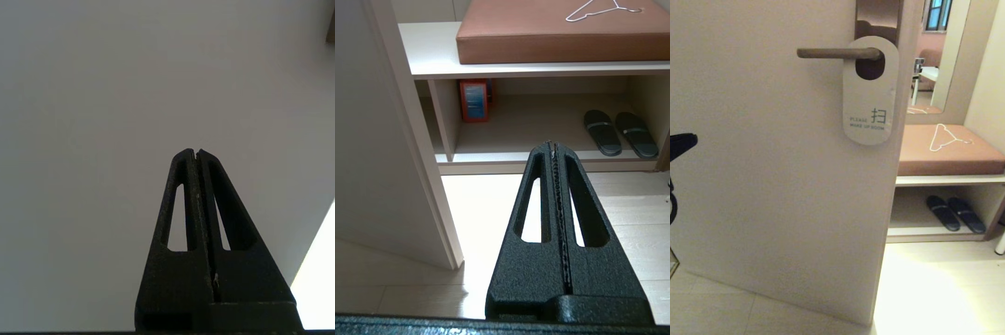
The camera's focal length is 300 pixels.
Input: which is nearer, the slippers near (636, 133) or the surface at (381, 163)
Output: The surface at (381, 163)
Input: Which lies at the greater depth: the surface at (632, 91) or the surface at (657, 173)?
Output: The surface at (632, 91)
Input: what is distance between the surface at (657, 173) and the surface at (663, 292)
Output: 46.8 centimetres
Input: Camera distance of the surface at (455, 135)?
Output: 119.7 centimetres
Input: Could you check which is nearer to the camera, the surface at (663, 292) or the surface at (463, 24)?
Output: The surface at (663, 292)
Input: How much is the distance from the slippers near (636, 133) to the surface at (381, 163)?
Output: 93.1 centimetres
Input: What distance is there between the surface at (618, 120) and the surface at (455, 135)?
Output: 67.8 centimetres
